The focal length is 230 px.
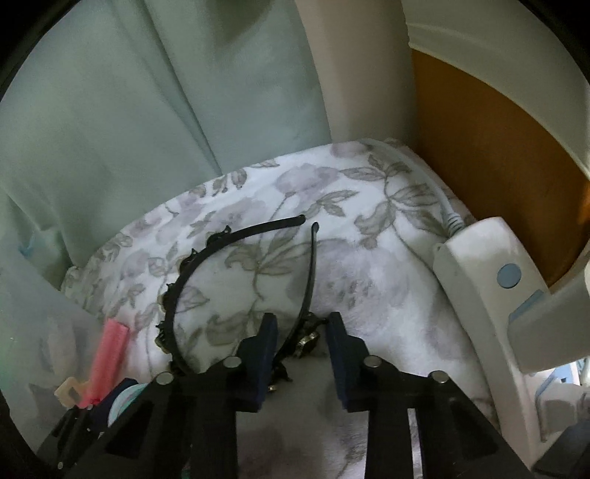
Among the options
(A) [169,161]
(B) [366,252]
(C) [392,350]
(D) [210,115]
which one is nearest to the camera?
(C) [392,350]

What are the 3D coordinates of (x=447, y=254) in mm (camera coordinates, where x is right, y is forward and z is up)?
(76, 99, 2)

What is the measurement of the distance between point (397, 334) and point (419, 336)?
13 millimetres

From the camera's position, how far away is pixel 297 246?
0.537ft

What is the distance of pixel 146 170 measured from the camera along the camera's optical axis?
0.649 feet

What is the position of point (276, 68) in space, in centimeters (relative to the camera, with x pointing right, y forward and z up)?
(-2.1, 15.2, 17.4)

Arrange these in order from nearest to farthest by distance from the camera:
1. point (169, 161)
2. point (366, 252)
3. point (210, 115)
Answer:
point (366, 252), point (210, 115), point (169, 161)

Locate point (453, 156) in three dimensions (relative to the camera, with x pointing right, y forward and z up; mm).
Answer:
(126, 140, 84)

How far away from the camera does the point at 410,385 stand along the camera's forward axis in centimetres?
6.6

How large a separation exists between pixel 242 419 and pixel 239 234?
14.2 centimetres

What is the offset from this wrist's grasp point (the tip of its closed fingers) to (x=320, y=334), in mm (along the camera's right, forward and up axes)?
(11, -8, -6)

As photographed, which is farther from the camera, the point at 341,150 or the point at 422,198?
the point at 341,150

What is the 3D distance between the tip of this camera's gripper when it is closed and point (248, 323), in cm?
3.6

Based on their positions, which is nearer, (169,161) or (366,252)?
(366,252)

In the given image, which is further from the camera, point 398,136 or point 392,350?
point 398,136

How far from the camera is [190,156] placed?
205 millimetres

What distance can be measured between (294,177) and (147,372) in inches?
8.84

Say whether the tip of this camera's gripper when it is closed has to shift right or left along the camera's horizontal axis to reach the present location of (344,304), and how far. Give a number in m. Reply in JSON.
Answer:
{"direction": "right", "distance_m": 0.026}

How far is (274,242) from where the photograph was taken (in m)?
0.172

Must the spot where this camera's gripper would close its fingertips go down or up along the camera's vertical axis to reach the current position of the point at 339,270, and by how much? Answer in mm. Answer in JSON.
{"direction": "up", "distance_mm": 29}

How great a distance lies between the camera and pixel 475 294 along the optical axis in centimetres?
8.3

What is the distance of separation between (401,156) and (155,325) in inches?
10.17

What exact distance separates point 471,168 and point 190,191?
0.286m

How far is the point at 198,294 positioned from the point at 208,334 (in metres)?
0.037

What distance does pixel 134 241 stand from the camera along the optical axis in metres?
0.248

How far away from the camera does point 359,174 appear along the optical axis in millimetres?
190

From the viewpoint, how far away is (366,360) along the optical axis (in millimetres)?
76
